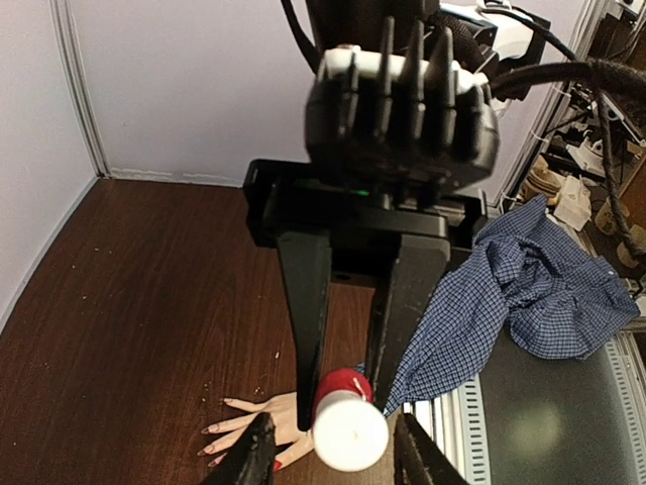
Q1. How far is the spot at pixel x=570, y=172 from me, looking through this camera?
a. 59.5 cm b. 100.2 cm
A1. b

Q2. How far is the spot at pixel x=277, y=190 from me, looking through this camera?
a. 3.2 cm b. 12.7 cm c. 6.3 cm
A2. b

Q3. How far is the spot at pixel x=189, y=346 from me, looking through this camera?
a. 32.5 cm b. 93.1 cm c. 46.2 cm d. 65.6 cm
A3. c

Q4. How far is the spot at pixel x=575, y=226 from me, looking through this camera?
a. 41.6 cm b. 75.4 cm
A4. b

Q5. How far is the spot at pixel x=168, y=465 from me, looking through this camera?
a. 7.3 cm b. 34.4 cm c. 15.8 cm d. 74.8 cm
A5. b

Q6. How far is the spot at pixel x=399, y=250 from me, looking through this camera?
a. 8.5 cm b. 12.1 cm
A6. b

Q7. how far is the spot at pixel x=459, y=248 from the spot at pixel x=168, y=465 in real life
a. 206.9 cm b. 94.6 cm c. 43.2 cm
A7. c

